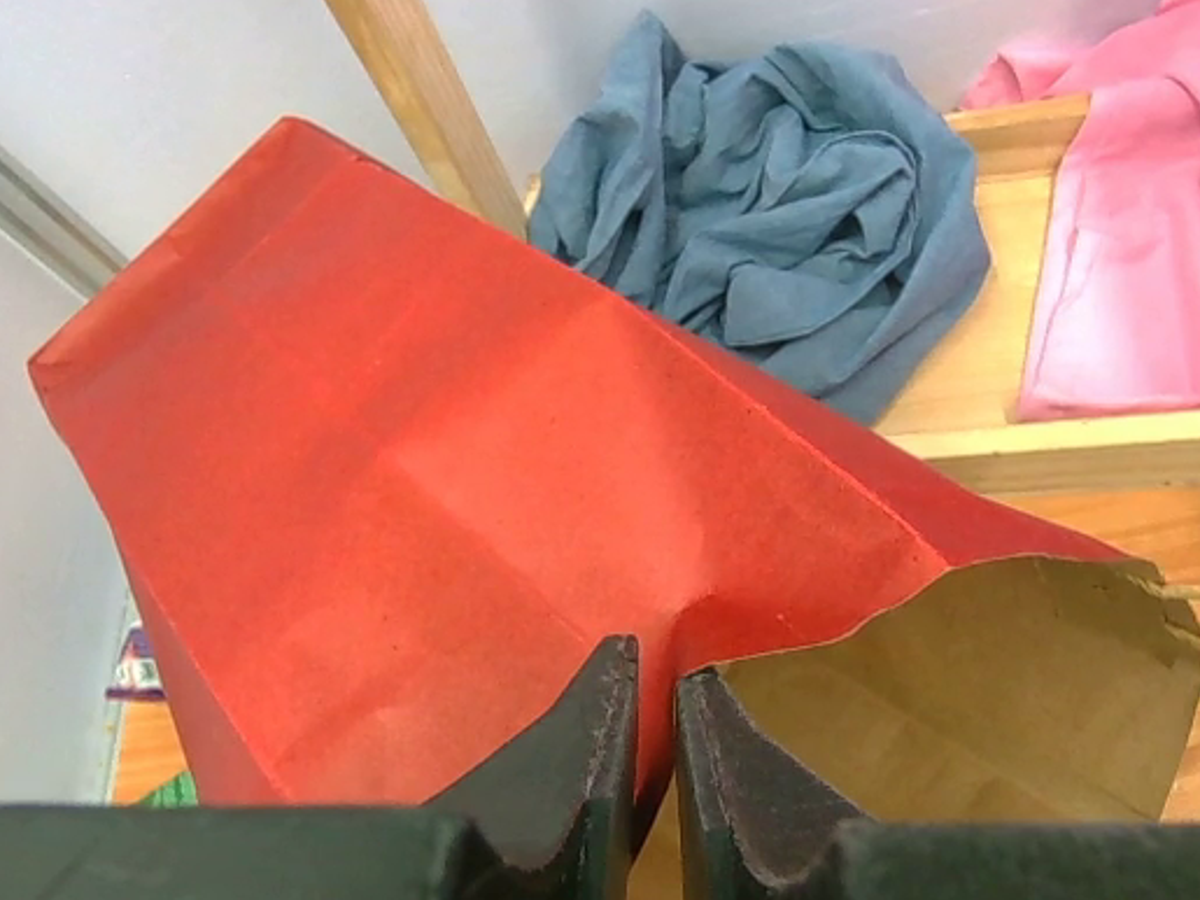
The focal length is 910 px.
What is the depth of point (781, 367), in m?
0.49
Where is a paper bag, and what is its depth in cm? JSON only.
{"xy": [397, 465], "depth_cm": 19.9}
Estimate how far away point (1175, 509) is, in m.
0.48
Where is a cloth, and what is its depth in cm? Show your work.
Location: (774, 199)
Edge pixels: (602, 95), (975, 292)
Size in pixels = √((975 − 602)² + (292 − 95)²) = 422 px
Real size ≈ 22.7 cm
Depth = focal length × real size / size in pixels = 910 × 22.7 / 422 = 49.0 cm
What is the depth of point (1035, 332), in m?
0.53
